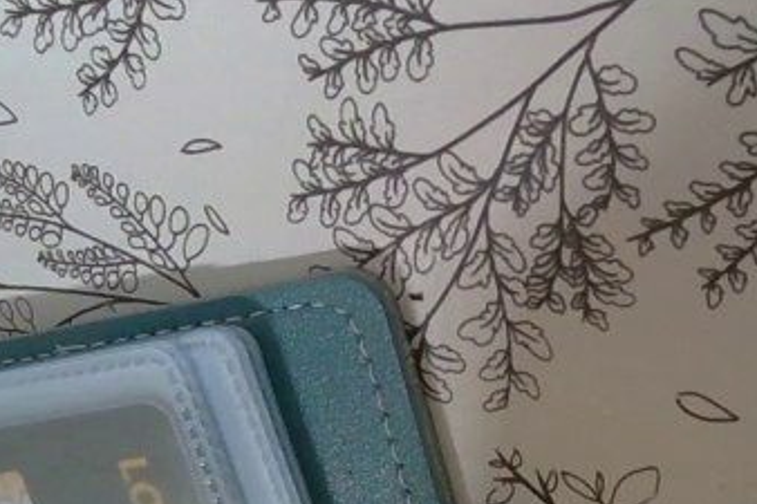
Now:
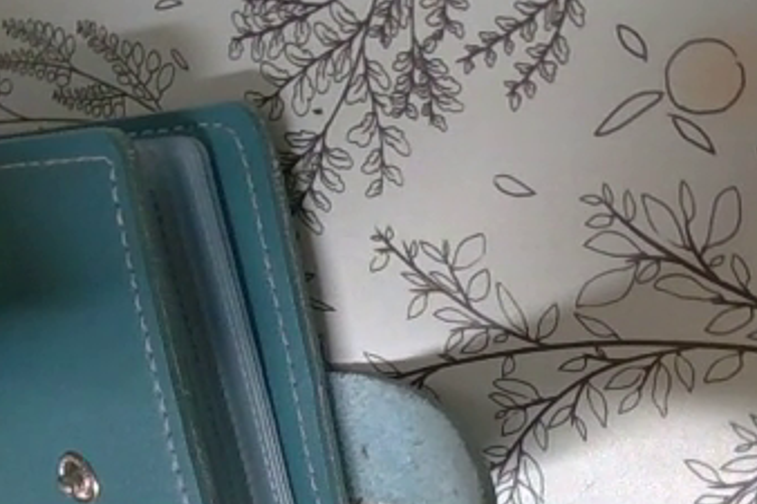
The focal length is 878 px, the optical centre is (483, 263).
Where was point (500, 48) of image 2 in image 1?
[695, 223]
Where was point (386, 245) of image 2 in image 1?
[511, 473]
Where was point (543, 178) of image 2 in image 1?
[751, 399]
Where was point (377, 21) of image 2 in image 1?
[509, 180]
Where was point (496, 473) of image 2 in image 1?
out of view
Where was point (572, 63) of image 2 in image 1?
out of view
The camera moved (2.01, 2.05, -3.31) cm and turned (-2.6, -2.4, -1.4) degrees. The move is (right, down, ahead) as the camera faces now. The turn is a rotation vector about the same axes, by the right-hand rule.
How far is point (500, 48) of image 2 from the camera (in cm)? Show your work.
Same point in image 1: (695, 223)
Lens distortion: small
Corrected for the turn = (695, 223) rotated by (2.6, 2.4, 1.4) degrees = (736, 188)
Disparity in x = 736 - 500 = 236 px
Pixels from centre = 736 - 483 = 253 px
Depth = (focal length * move right - pixels from centre * move ahead) / disparity = (878 * 2.01 - 253 * (-3.31)) / 236 = (1764.78 - (-837.43)) / 236 = 2602.21 / 236 = 11.0 cm
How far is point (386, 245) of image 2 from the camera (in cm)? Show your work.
Same point in image 1: (511, 473)
Lens distortion: small
Corrected for the turn = (511, 473) rotated by (2.6, 2.4, 1.4) degrees = (543, 433)
Disparity in y = 433 - 245 = 188 px
Pixels from centre = 433 - 263 = 170 px
Depth = (focal length * move down - pixels from centre * move ahead) / disparity = (878 * 2.05 - 170 * (-3.31)) / 188 = (1799.9 - (-562.7)) / 188 = 2362.6 / 188 = 12.6 cm
